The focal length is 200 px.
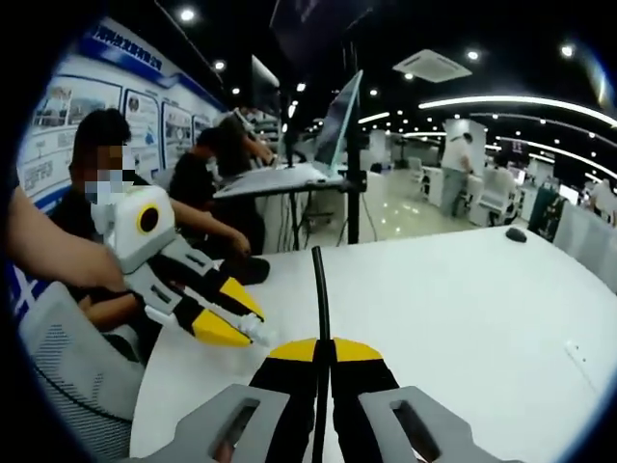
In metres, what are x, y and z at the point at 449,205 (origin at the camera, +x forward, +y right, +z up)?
(2.961, 2.302, 0.565)

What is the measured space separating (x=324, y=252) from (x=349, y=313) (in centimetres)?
18.6

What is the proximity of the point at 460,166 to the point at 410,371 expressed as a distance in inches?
139.74

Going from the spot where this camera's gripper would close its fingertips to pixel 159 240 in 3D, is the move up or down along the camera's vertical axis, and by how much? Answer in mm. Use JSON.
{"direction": "up", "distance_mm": 60}

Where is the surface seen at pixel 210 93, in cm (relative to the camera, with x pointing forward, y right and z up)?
(264.3, -196.2, 267.9)

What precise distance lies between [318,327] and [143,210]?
229mm

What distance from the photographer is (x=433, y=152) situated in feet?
15.106

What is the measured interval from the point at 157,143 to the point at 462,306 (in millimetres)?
2774

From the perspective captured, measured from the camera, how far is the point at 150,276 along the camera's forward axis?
13.7 centimetres

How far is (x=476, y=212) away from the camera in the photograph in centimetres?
246.6

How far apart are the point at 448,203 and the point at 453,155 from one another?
83.4 centimetres

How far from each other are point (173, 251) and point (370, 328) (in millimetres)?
244

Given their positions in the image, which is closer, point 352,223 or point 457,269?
point 457,269

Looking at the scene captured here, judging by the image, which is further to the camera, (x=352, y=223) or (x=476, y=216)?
(x=476, y=216)

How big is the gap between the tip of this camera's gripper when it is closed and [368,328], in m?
0.131

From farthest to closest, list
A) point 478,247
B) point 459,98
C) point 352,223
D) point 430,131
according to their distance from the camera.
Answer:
point 430,131 > point 459,98 > point 352,223 > point 478,247

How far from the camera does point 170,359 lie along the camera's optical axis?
16.5cm

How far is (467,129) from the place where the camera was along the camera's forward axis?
3826 mm

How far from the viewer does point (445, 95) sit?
295.5 centimetres

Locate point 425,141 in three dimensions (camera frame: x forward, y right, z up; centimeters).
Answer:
(455.3, 298.1, 267.2)

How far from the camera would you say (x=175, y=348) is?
0.598 ft

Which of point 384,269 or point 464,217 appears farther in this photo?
point 464,217

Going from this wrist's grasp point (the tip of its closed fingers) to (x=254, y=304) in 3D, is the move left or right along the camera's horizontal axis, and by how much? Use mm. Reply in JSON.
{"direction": "left", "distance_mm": 60}

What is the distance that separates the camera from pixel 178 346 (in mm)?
186

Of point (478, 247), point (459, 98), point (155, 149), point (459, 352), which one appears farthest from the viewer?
point (459, 98)

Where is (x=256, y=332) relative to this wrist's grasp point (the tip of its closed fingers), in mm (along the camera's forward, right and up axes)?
(20, -52, -13)

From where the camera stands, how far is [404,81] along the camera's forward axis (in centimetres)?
288.6
